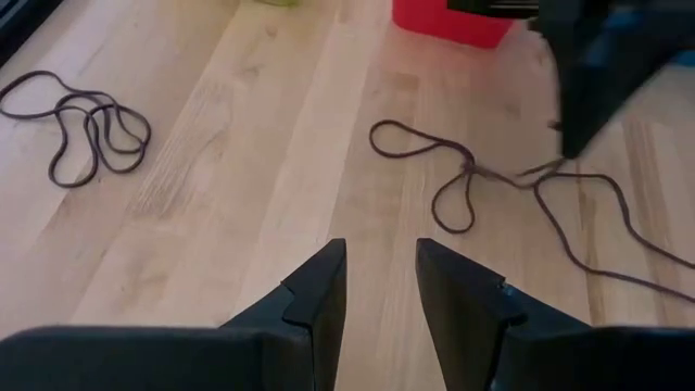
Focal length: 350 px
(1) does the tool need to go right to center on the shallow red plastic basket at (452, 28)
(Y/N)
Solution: Y
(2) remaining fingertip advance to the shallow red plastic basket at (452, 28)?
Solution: 27.5 cm along the approach axis.
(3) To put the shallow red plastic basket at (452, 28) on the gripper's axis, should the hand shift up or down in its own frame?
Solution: Move up.
